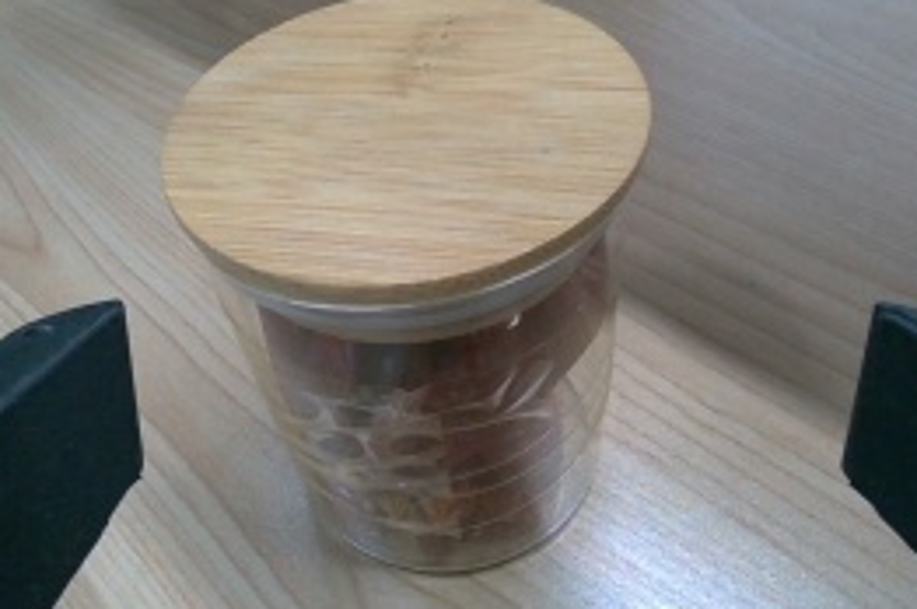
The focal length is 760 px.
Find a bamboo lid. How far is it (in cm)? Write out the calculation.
Pixel: (404, 145)
Edges: (166, 147), (642, 147)
Span in pixels = 642 - 166 = 476 px
Real span ≈ 5.4 cm
Distance = focal length * real span / span in pixels = 760 * 5.4 / 476 = 8.6 cm
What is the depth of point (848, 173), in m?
0.19
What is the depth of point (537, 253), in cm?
7.3
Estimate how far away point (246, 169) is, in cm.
8.5
